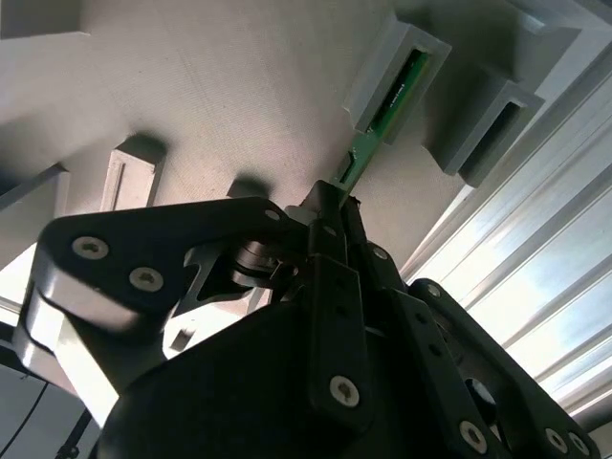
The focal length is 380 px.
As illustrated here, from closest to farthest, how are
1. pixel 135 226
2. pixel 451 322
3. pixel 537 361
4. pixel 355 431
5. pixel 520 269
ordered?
pixel 355 431 < pixel 135 226 < pixel 451 322 < pixel 520 269 < pixel 537 361

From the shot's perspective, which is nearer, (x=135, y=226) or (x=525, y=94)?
(x=135, y=226)

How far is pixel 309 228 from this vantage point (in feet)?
0.41

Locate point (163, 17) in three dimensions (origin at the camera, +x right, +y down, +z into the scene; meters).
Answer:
(-0.049, -0.074, 0.132)

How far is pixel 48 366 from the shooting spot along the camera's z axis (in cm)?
8.2

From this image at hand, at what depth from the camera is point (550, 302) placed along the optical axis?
199 millimetres

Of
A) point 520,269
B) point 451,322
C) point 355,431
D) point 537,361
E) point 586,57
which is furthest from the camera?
point 537,361

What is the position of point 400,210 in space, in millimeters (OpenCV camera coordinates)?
(42, -7, 168)

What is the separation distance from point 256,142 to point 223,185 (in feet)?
0.08

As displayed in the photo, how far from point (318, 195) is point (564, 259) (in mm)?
131

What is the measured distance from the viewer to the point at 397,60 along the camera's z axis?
0.388ft

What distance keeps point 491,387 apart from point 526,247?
106mm

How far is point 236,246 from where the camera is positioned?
0.11m

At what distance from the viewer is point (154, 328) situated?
7.2 centimetres

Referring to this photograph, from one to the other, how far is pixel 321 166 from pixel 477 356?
9.1 centimetres

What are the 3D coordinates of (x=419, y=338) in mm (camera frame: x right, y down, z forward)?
(26, 26, 87)

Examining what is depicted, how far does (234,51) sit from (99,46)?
0.164ft

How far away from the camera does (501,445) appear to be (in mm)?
68

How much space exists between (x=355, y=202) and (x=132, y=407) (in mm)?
116

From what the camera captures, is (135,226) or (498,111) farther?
(498,111)

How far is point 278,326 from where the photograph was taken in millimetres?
81

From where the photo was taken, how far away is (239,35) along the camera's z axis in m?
0.13

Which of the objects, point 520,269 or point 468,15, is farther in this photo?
point 520,269
